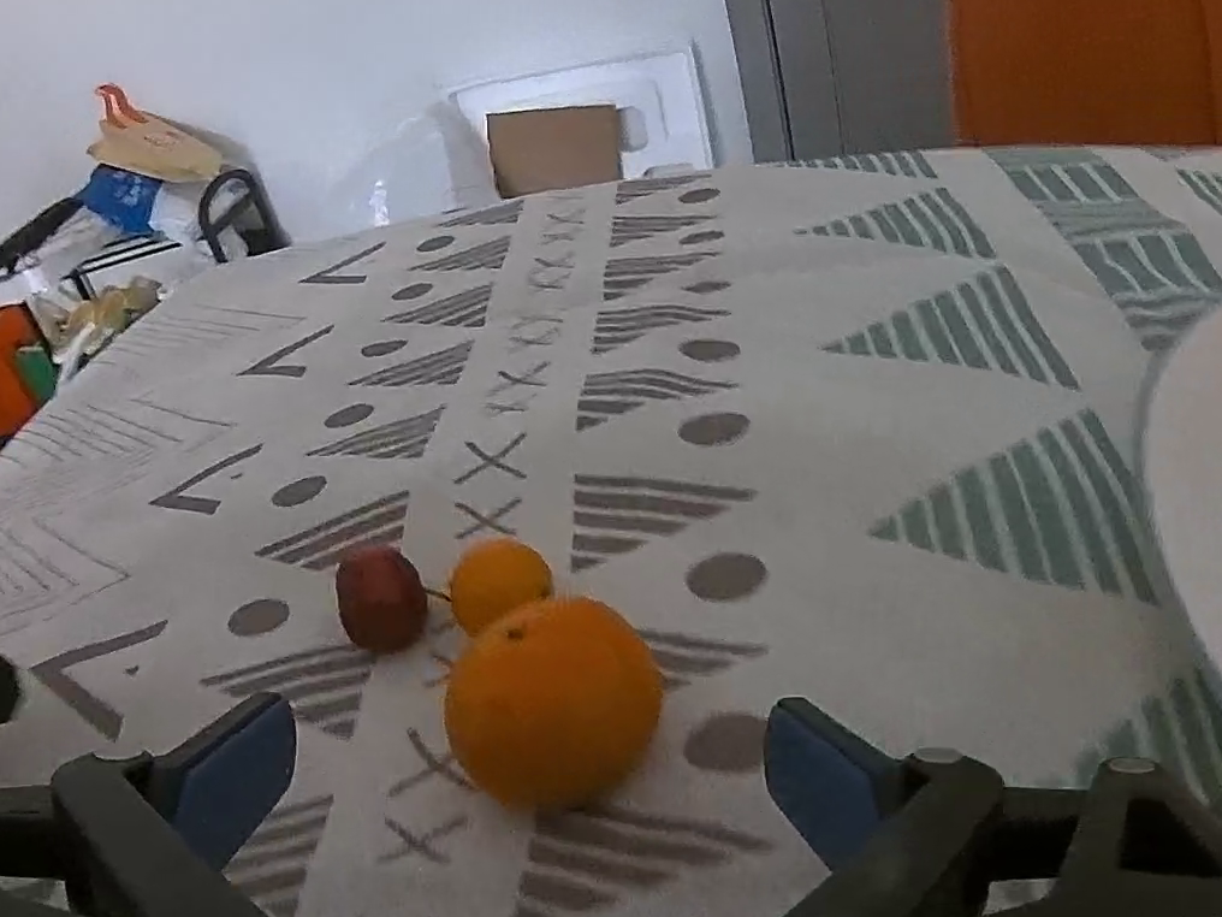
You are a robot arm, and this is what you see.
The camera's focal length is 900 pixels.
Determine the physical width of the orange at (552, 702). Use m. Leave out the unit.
0.042
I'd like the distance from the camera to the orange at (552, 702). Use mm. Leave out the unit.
159
